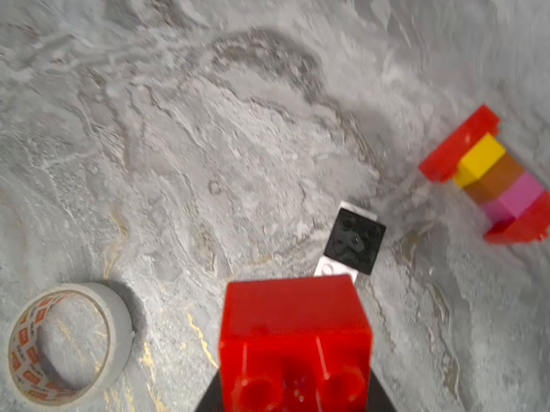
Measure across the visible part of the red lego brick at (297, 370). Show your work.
Physical size ≈ 3.3 cm
Endpoints: (221, 376), (369, 365)
Apparent size = √((369 - 221)² + (376 - 365)²) = 148 px
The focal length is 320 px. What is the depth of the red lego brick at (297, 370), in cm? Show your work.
Distance = focal length × physical size / apparent size = 320 × 3.3 / 148 = 7.1 cm
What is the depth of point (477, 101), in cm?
29.7
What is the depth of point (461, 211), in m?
0.278
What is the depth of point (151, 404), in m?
0.257
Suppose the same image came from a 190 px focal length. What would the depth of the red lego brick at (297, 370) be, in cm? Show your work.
Distance = focal length × physical size / apparent size = 190 × 3.3 / 148 = 4.2 cm
